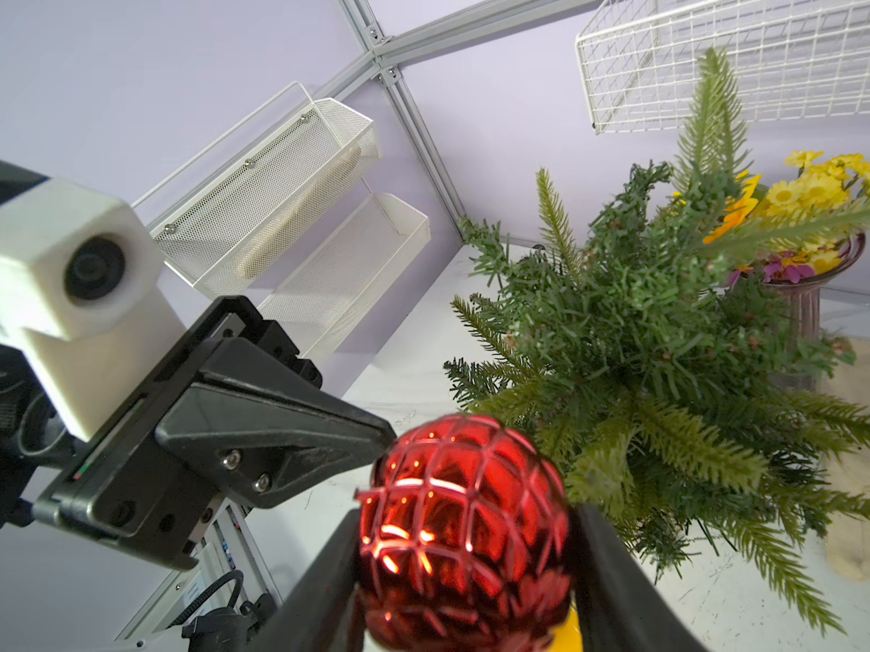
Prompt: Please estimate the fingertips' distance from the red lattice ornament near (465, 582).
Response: About 1.9 cm

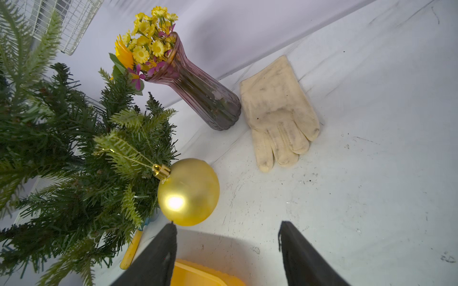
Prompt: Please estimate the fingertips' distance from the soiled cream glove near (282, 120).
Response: About 27.6 cm

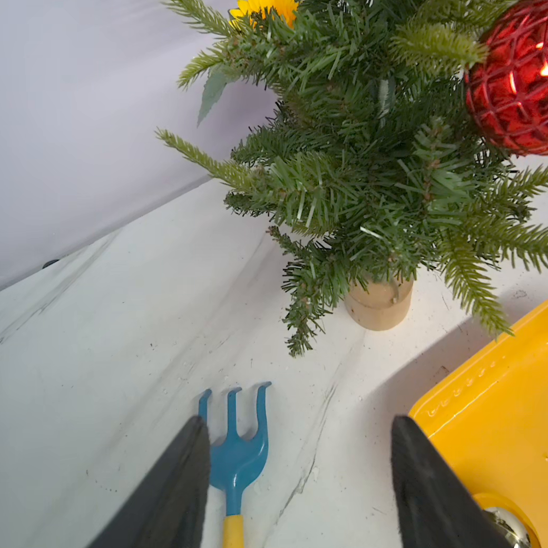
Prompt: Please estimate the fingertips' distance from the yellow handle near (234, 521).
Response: About 27.6 cm

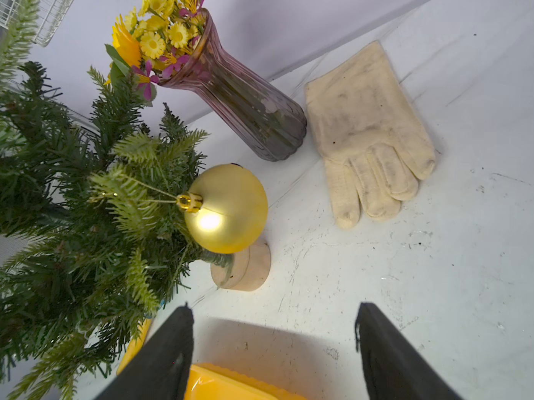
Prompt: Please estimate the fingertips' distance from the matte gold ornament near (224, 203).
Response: About 12.3 cm

